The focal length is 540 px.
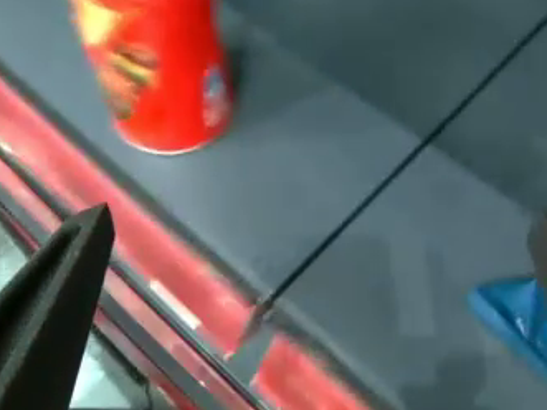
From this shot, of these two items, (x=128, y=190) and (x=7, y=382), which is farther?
(x=128, y=190)

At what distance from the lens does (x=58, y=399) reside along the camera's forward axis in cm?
9.2

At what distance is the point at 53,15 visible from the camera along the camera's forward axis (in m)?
0.36

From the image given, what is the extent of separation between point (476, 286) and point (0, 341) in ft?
0.73

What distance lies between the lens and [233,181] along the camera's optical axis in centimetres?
29.6

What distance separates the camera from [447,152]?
0.997 feet

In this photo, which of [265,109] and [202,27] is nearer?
[202,27]

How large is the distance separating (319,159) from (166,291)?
0.11 metres

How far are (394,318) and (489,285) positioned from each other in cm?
4.8

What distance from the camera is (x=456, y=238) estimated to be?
10.87 inches

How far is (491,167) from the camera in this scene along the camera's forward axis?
0.30 meters

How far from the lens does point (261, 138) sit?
31.1 centimetres

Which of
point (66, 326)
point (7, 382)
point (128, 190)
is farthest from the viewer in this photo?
point (128, 190)

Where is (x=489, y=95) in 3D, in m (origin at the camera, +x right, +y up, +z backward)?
(0.130, 0.066, -0.325)

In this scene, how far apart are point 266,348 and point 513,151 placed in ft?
0.58

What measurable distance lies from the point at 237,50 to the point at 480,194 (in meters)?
0.17

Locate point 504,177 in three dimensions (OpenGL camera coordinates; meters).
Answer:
(0.128, 0.015, -0.295)

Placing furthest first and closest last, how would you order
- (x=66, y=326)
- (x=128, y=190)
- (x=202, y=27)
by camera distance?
(x=128, y=190)
(x=202, y=27)
(x=66, y=326)

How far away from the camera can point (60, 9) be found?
364 millimetres

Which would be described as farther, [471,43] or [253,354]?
[471,43]

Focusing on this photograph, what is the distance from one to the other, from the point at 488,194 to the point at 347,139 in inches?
3.23

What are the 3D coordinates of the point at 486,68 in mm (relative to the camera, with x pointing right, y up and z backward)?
(132, 84, -336)

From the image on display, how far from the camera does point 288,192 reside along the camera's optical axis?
291 mm
